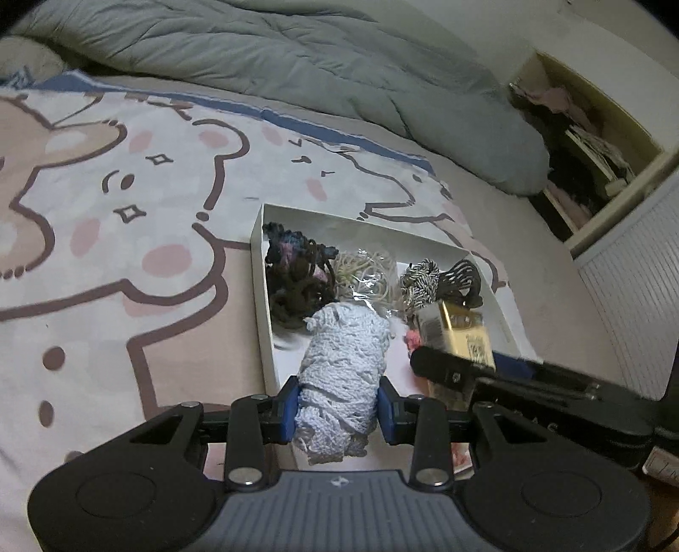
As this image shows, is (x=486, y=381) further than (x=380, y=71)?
No

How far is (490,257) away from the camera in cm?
51.5

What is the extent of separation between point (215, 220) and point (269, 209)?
2.59 inches

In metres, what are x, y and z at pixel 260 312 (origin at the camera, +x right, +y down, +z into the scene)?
(-0.063, 0.002, 0.252)

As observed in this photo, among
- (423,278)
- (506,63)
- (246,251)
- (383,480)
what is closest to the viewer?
(383,480)

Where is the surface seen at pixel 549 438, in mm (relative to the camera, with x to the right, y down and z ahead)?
(57, 35, 67)

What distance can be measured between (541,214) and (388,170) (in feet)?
2.897

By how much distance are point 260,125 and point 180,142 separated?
14.6cm

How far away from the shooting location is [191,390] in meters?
0.215

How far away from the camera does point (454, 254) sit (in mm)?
441

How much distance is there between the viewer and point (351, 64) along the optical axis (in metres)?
0.604

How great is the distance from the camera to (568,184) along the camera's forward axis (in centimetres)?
104.5

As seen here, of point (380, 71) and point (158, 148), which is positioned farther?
point (380, 71)

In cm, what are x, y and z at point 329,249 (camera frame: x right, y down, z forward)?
(-0.8, -5.8, 30.0)

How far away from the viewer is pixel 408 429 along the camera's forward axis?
0.100m

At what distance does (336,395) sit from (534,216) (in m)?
1.199

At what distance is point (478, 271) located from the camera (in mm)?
430

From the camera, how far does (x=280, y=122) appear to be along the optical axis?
19.61 inches

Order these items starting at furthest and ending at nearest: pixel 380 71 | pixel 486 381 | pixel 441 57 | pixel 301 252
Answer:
pixel 441 57 > pixel 380 71 > pixel 301 252 > pixel 486 381

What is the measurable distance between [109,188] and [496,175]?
105.4 cm

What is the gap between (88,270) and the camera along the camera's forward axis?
8.47 inches

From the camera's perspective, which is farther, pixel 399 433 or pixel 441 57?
pixel 441 57

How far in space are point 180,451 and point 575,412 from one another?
0.417 ft
